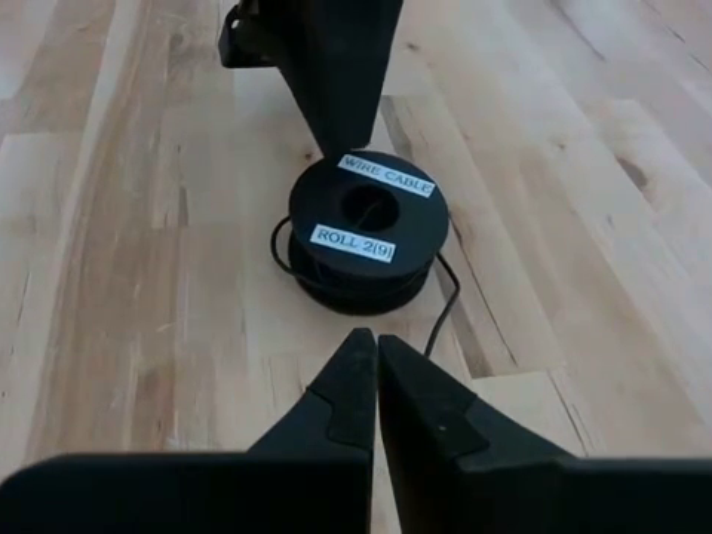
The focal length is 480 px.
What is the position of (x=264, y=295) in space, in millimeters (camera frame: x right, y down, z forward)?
(-41, 13, 214)

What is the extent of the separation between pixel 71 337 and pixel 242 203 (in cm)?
10.1

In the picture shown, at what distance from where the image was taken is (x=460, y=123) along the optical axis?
30.0 centimetres

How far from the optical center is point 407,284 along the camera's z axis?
20.3 centimetres

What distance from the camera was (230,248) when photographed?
228 mm

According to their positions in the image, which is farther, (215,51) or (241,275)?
(215,51)

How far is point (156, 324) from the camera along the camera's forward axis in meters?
0.201

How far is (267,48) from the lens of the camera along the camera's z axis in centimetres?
20.9

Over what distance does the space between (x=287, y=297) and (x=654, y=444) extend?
158mm

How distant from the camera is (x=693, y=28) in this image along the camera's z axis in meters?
0.399

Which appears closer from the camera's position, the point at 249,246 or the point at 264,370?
the point at 264,370

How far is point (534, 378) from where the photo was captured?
0.202 metres

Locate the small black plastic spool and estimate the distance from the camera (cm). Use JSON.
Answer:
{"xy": [365, 230], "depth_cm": 19.5}

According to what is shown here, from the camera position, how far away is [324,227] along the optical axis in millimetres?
195

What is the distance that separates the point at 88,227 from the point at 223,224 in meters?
0.066

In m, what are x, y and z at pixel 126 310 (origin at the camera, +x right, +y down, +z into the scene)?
(-0.100, 0.019, 0.203)

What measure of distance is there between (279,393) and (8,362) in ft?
0.363

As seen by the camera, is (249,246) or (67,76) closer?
(249,246)
